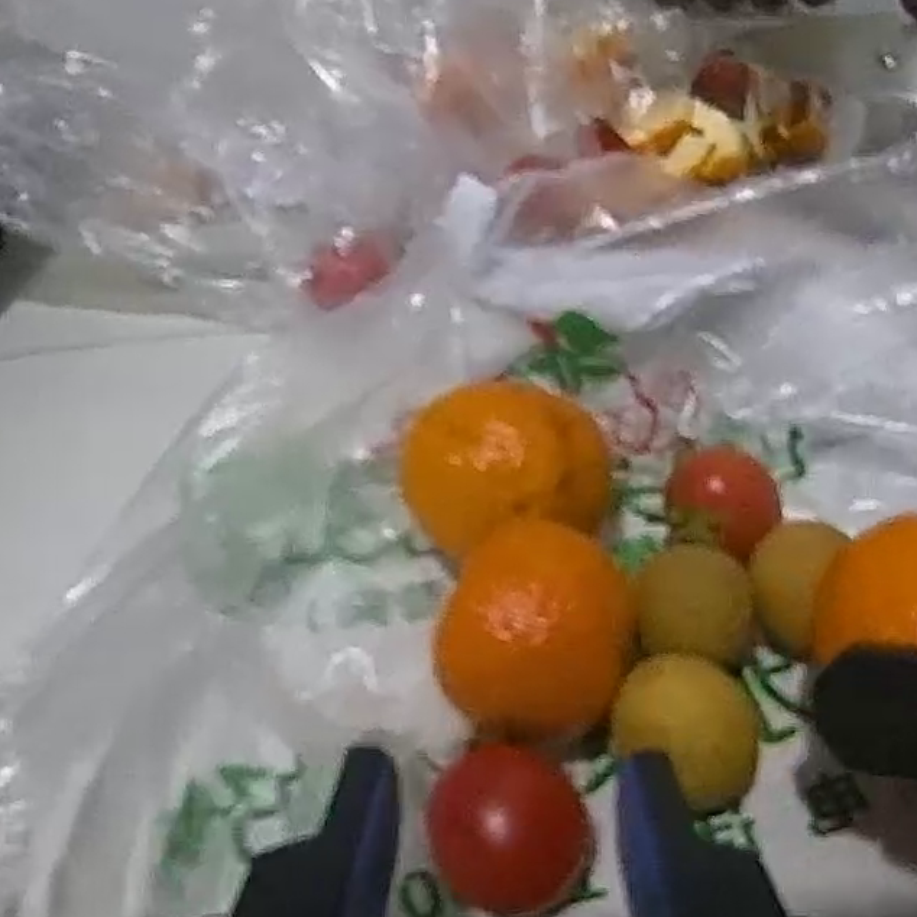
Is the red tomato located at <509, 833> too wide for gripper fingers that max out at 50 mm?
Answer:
nope
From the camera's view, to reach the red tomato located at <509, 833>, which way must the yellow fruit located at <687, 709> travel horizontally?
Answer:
left
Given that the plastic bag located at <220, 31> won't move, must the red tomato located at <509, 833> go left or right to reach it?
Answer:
left
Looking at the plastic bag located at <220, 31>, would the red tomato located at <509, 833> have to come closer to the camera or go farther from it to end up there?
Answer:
farther
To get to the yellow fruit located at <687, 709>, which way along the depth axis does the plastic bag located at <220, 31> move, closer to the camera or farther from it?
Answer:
closer
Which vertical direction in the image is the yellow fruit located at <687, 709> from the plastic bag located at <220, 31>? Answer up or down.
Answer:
down
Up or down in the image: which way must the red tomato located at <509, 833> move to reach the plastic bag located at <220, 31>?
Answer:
up
